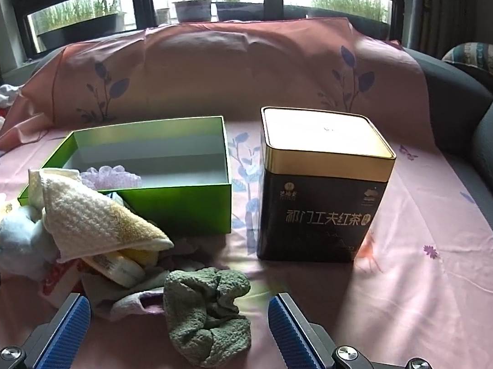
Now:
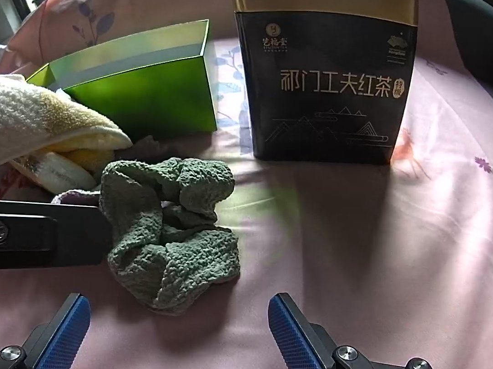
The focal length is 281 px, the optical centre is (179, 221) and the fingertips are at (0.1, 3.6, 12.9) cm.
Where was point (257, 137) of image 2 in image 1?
[261, 244]
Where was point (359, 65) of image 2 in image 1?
[341, 208]
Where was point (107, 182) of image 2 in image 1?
[170, 287]
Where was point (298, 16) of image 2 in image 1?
[306, 178]
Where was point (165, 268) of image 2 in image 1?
[213, 345]
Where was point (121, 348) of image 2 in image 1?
out of view
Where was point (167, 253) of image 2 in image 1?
[213, 336]
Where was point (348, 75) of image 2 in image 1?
[332, 213]
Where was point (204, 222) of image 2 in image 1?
[231, 314]
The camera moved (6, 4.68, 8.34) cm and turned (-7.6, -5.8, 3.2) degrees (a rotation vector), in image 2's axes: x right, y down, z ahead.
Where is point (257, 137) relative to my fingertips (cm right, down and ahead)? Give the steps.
Same point in image 1: (261, 244)
Lens distortion: too large to triangulate
Depth: about 20.2 cm
Right of the camera: about 5.9 cm
Down from the camera: about -6.5 cm
Offset = (right, down, depth) - fingertips = (5.9, -6.5, 20.2) - (0.1, 3.6, 12.9) = (5.8, -10.1, 7.3) cm
Is that point where the fingertips would close? no
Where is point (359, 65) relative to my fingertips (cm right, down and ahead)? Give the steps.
Same point in image 1: (341, 208)
Lens distortion: too large to triangulate
Depth: about 12.9 cm
Right of the camera: about 11.3 cm
Down from the camera: about -9.8 cm
Offset = (right, down, depth) - fingertips = (11.3, -9.8, 12.9) - (0.1, 3.6, 12.9) = (11.2, -13.4, 0.0) cm
Is that point where the fingertips would close? no
